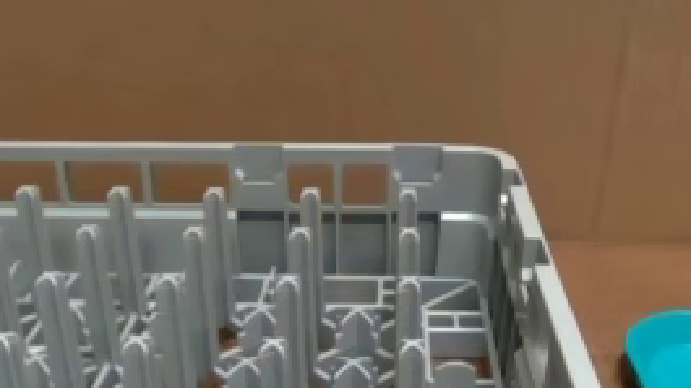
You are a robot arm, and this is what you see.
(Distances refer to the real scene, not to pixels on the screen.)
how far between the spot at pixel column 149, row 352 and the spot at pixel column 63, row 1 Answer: about 0.338 meters
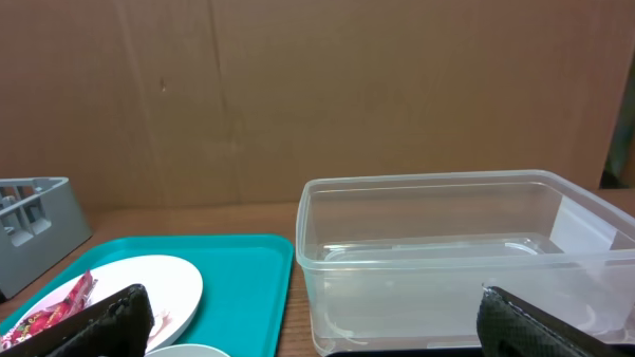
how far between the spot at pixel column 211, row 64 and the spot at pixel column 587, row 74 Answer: about 0.615 meters
